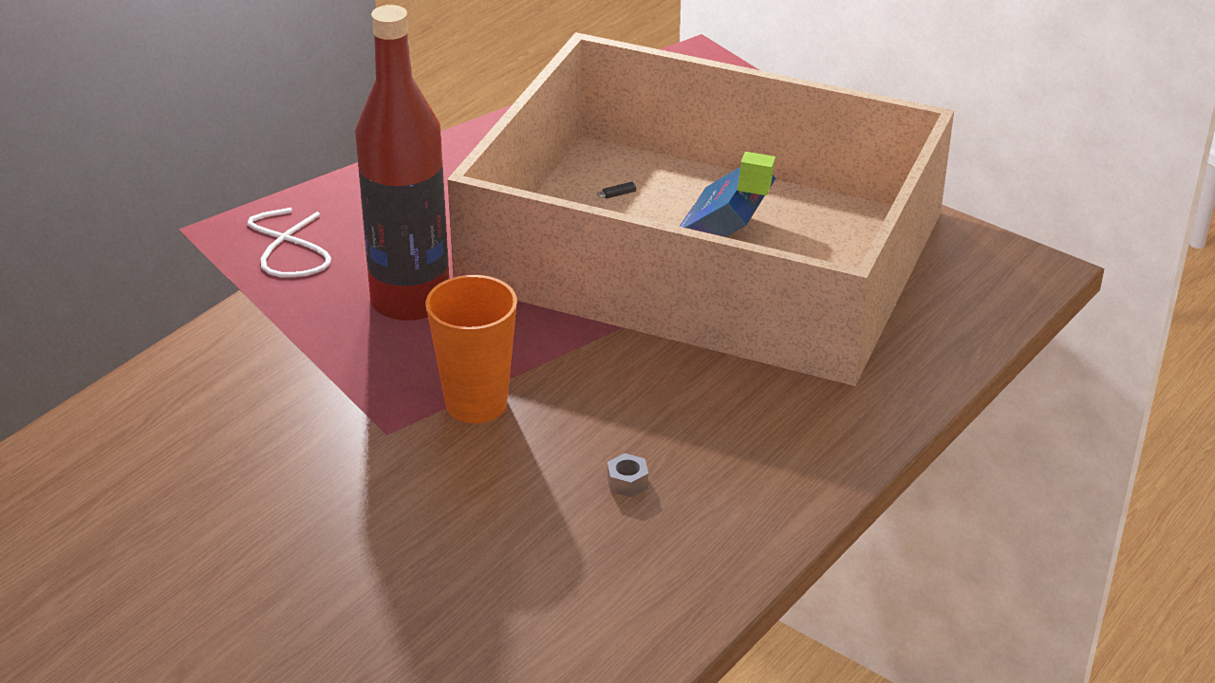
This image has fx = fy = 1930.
What is the depth value of the box located at (722, 207) in feet? Just the number.
6
Judge whether the block located at (756, 173) lies more than 3.2 feet away from the camera. (yes/no)
Yes.
is the camera less than 3.1 feet away from the spot at pixel (845, 235)
(yes/no)
No.
Where along the depth axis is the spot at pixel (452, 168), counting from the camera in feet? Just the number.
7
Report the point-to-point distance between the bottle located at (401, 179) and the block located at (756, 173). Measure in feet. Just the number.
1
What's the distance from my viewpoint to the bottle located at (401, 179) in feet? Just the number.
6
what is distance of the spot at pixel (1051, 407) to the camera
Measure in feet. Just the number.
7
